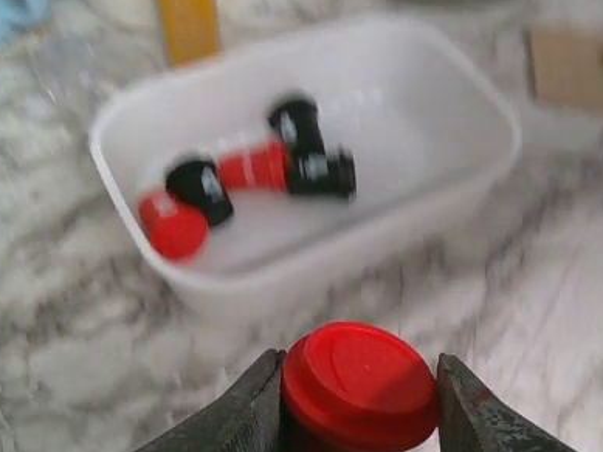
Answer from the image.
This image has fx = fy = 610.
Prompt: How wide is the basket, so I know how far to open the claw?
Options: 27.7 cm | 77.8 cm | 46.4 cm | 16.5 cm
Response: 16.5 cm

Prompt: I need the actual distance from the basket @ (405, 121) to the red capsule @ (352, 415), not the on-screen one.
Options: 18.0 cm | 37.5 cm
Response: 37.5 cm

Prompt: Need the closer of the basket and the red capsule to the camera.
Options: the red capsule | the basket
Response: the red capsule

